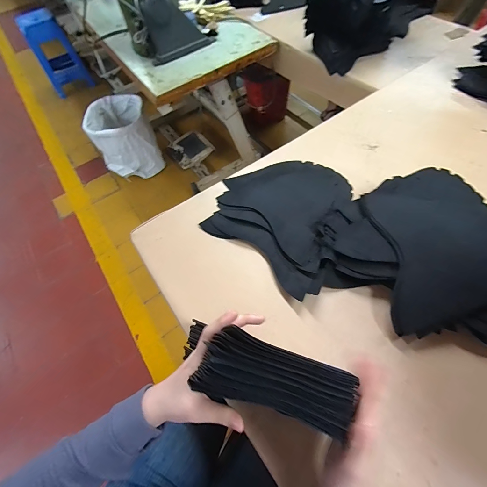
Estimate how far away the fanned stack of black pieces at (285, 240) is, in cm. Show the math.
Edge pixels: (202, 221), (321, 288)
Physical span: about 29.9 cm
Apparent span = sqrt((321 - 202)^2 + (288 - 221)^2) = 137 px
Focal length: about 270 px
Distance = focal length * physical span / apparent span = 270 * 29.9 / 137 = 58.9 cm
